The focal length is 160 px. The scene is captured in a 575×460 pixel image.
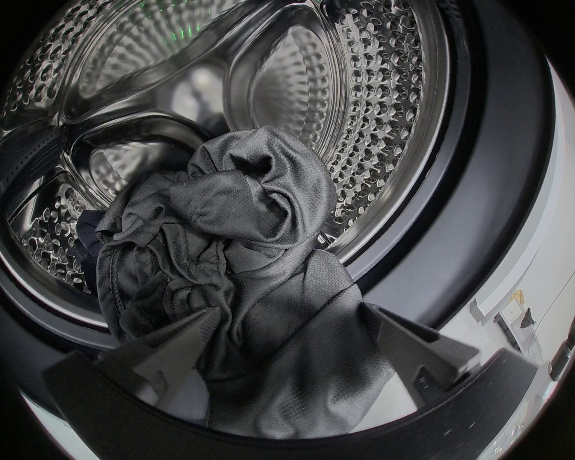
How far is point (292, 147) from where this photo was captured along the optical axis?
0.325ft

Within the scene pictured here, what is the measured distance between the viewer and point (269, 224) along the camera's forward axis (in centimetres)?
10.6

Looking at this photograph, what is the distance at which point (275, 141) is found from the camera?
0.325 ft

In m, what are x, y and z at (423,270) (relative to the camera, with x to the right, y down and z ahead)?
(0.088, 0.026, 0.077)

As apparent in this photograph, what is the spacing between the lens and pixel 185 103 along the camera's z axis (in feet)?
0.451

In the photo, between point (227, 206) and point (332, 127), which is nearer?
point (227, 206)

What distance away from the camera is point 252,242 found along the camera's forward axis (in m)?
0.106

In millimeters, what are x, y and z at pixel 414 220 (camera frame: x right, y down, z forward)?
(88, -6, 88)

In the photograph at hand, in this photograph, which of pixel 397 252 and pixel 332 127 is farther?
pixel 332 127

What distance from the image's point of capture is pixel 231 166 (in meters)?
0.116

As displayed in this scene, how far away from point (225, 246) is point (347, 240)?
10.2 centimetres

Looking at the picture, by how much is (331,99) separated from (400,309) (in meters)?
0.341

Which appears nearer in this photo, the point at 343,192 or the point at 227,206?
the point at 227,206

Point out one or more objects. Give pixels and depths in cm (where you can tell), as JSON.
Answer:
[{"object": "perforated drum", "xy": [312, 78]}, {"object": "dark grey clothes", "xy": [252, 209], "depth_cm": 10.4}]

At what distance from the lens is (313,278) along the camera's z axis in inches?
4.07

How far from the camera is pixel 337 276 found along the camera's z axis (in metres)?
0.102

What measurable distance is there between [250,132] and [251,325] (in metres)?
0.142
